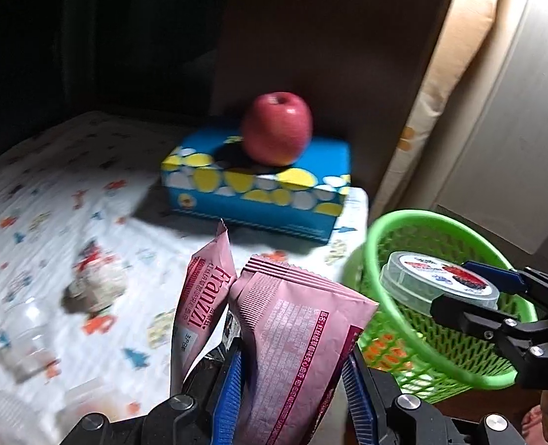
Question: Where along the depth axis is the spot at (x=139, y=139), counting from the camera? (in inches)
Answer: 22.4 inches.

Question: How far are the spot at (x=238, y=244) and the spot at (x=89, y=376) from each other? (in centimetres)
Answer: 23.2 centimetres.

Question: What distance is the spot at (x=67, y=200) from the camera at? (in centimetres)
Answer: 40.5 centimetres.

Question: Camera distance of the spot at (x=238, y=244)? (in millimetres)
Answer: 375 millimetres.

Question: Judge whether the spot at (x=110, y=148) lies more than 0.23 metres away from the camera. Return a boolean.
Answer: True

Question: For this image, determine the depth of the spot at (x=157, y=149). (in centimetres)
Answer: 54.1 centimetres.

